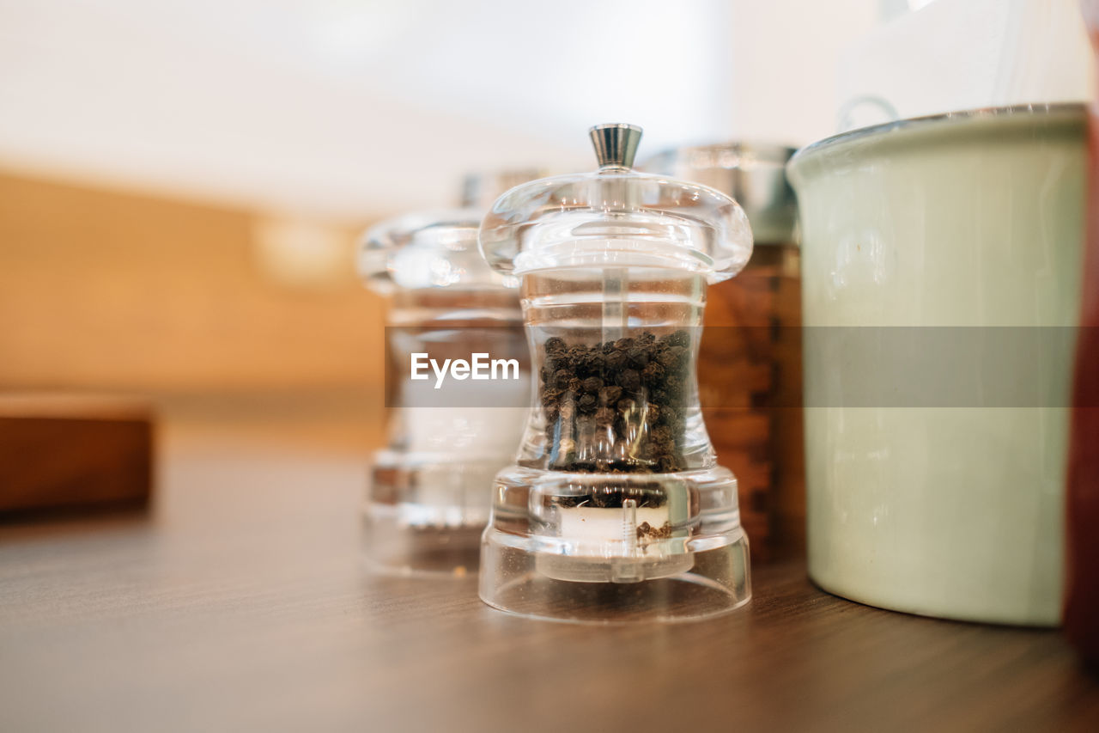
distance from camera to the mint green ceramic mug: 240 mm
distance from camera to the glass pepper grinder at column 616, row 398: 252 mm
distance from camera to the spot at column 661, row 490: 250 mm
distance from camera to the spot at column 853, row 82: 310 mm
distance from camera to the spot at column 881, row 535: 250 mm
distance from camera to the spot at column 615, row 461: 251 mm
